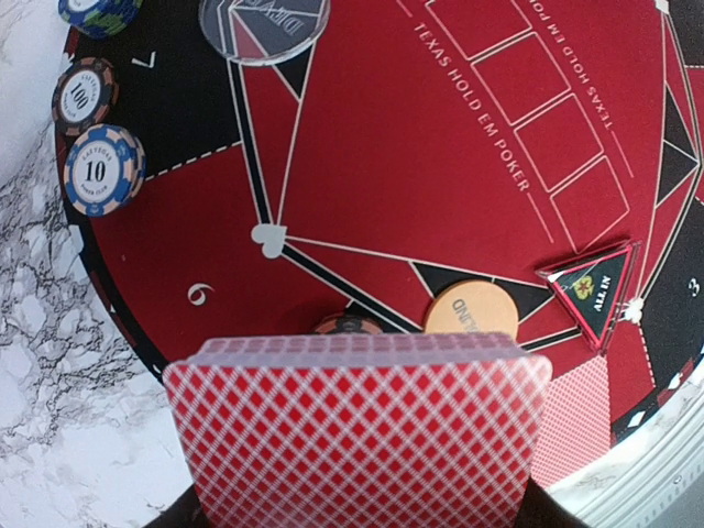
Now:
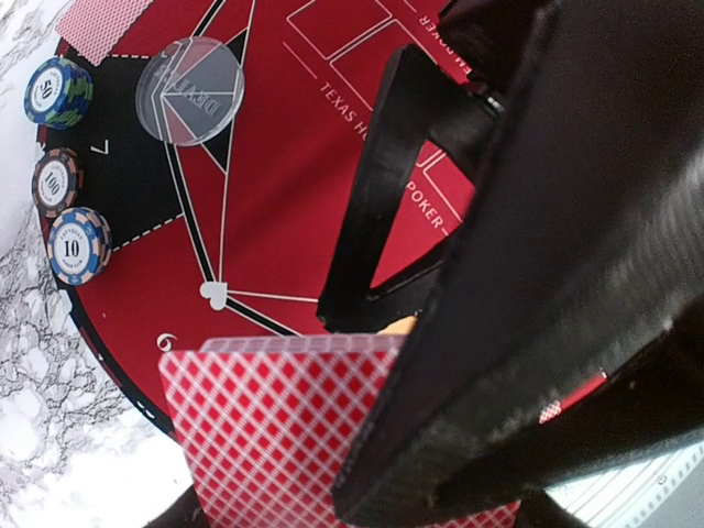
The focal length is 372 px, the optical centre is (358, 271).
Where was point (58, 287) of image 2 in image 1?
[69, 222]
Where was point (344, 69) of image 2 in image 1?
[441, 13]
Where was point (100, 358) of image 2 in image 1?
[112, 310]
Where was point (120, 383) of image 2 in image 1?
[134, 341]
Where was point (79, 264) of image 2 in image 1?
[103, 191]
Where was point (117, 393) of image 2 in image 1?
[128, 353]
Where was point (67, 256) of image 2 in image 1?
[88, 181]
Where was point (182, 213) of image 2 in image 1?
[239, 141]
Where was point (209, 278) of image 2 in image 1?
[265, 220]
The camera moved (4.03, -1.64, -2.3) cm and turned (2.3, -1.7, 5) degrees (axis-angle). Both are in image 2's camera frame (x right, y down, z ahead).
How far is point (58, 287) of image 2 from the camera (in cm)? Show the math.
Same point in image 1: (69, 222)
Lens distortion: too large to triangulate
Depth ≈ 18.0 cm
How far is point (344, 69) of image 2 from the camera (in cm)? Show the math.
Same point in image 1: (441, 13)
Lens distortion: too large to triangulate
Depth ≈ 17.1 cm
